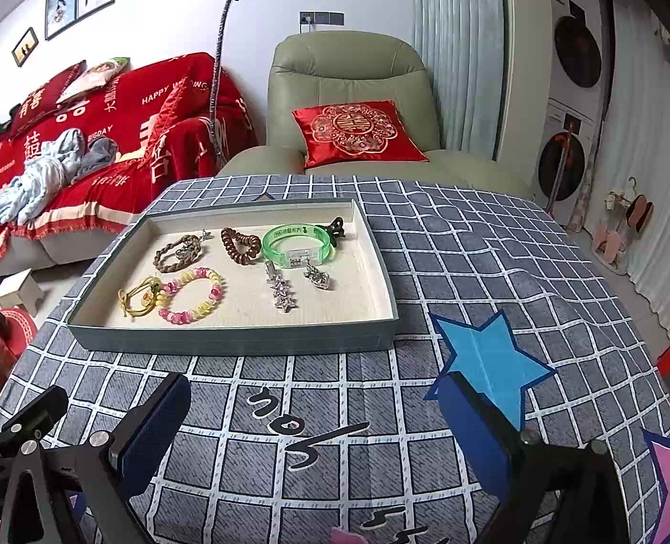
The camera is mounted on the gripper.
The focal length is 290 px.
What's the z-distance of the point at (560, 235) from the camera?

roughly 41.3 cm

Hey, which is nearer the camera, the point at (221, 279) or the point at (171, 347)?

the point at (171, 347)

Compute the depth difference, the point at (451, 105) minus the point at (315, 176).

roughly 62.9 cm

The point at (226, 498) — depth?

roughly 12.8 cm

